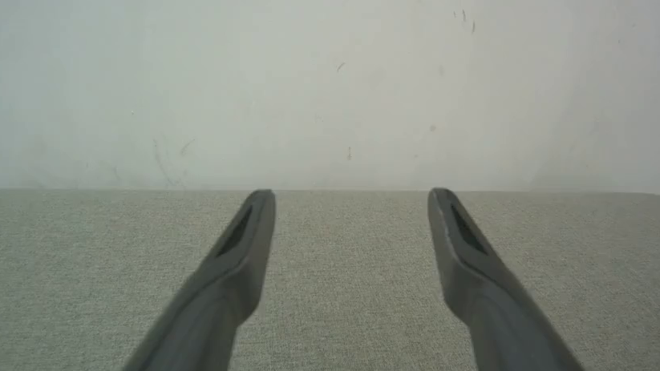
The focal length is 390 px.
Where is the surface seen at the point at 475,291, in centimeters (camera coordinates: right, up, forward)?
(2.6, -1.9, 7.3)

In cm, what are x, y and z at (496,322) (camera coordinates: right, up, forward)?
(2.7, -2.3, 6.5)

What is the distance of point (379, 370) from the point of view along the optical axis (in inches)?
9.49

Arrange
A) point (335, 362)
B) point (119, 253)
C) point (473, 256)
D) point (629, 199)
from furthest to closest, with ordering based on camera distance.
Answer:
point (629, 199) > point (119, 253) > point (335, 362) > point (473, 256)

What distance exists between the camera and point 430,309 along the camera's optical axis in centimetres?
28.5

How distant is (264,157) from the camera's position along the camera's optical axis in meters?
0.576

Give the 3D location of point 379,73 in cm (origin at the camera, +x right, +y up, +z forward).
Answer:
(6.7, 15.4, 52.8)

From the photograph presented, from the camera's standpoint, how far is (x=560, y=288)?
312 mm

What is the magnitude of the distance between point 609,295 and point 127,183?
0.577 m

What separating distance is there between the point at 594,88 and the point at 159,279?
0.652 metres

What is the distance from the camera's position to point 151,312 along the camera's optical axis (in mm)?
271

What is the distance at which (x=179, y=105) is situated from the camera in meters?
0.521

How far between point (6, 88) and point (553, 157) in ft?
2.597

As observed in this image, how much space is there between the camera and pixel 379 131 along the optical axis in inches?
22.65

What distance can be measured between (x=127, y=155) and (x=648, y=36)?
2.587 ft

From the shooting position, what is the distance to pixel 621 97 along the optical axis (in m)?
0.598

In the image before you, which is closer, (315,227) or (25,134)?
(315,227)

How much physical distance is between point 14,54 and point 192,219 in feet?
1.034

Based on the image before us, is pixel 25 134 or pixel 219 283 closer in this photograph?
pixel 219 283

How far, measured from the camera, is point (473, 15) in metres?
0.498

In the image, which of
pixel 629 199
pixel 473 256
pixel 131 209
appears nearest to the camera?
pixel 473 256

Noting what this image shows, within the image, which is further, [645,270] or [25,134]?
[25,134]

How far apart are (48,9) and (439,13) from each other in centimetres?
46.2
